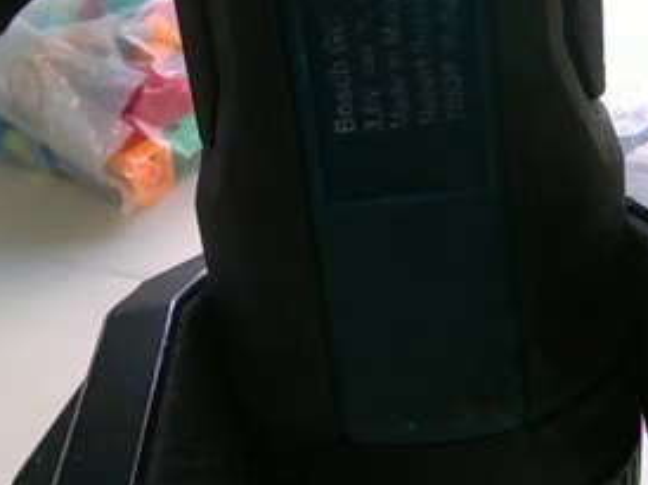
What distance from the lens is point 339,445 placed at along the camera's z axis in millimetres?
78

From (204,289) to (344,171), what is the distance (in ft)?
0.078

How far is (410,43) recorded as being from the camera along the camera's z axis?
0.216ft

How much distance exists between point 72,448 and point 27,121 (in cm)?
59.5

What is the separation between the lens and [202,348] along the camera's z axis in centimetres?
8.1

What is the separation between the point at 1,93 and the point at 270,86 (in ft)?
1.974

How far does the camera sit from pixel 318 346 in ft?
0.244

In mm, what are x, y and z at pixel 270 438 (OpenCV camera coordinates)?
(-5, 17, 82)

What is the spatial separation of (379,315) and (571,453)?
0.022 meters

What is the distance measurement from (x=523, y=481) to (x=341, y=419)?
0.017 m

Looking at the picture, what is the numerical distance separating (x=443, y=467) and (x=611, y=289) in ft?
0.067

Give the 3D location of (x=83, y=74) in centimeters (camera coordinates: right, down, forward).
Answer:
(-15.2, -10.6, 58.6)

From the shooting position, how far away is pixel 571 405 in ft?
0.256

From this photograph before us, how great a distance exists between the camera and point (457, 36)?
0.066m

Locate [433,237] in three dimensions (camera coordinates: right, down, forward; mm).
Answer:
(8, 0, 71)

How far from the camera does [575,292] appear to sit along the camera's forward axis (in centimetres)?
7.4

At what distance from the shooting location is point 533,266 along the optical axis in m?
0.072

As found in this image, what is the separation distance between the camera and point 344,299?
2.85 inches
